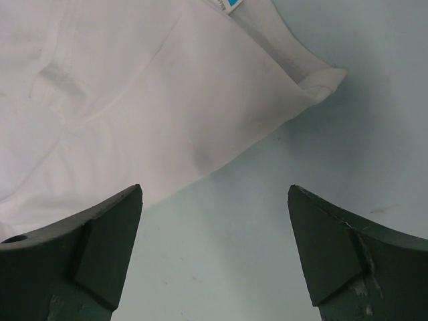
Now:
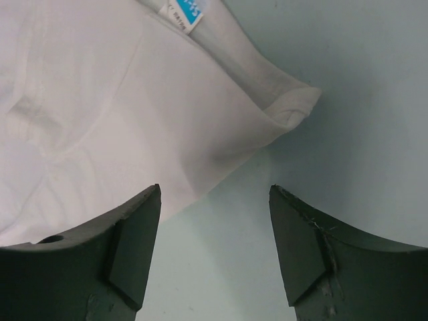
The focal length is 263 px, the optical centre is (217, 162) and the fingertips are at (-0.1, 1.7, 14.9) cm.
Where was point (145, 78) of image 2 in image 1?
[180, 52]
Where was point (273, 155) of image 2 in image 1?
[293, 130]
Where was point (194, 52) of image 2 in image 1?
[231, 31]
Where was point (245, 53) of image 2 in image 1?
[279, 35]
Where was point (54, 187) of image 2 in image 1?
[66, 156]
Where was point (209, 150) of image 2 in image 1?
[237, 120]
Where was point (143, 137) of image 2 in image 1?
[169, 109]
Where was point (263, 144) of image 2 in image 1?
[292, 115]
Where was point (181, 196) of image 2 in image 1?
[200, 166]
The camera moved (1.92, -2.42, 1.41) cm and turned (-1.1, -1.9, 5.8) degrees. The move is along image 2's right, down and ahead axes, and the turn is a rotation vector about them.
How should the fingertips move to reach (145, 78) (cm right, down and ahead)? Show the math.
Same point in image 1: (180, 52)
Lens distortion: small
Without the rotation = (180, 52) rotated by (1.1, 1.9, -5.8) degrees = (177, 50)
Shift in x = 177 - 145 = 32 px
Pixels from centre = 177 - 217 = -40 px
Depth = (focal length * move right - pixels from centre * move ahead) / shift = (263 * 1.92 - (-40) * 1.41) / 32 = (504.96 - (-56.4)) / 32 = 561.36 / 32 = 17.5 cm
Right of the camera = (x - centre x) * depth / focal length = (145 - 217) * 17.5 / 263 = -4.8 cm
Down from the camera = (y - centre y) * depth / focal length = (78 - 162) * 17.5 / 263 = -5.6 cm
Offset = (right, down, depth) - fingertips = (-4.8, -5.6, 17.5) - (-0.1, 1.7, 14.9) = (-4.7, -7.3, 2.6) cm
Would the fingertips close on that exact spot? no
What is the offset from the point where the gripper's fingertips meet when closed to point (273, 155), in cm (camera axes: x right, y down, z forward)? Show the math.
Same point in image 1: (293, 130)
Lens distortion: small
Without the rotation = (293, 130) rotated by (1.1, 1.9, -5.8) degrees = (299, 116)
Shift in y = 116 - 155 = -39 px
Pixels from centre = 116 - 162 = -46 px
Depth = (focal length * move down - pixels from centre * move ahead) / shift = (263 * (-2.42) - (-46) * 1.41) / (-39) = (-636.46 - (-64.86)) / (-39) = -571.6 / (-39) = 14.7 cm
Right of the camera = (x - centre x) * depth / focal length = (273 - 217) * 14.7 / 263 = 3.1 cm
Down from the camera = (y - centre y) * depth / focal length = (155 - 162) * 14.7 / 263 = -0.4 cm
Offset = (right, down, depth) - fingertips = (3.1, -0.4, 14.7) - (-0.1, 1.7, 14.9) = (3.2, -2.1, -0.2) cm
Would the fingertips close on that exact spot? maybe
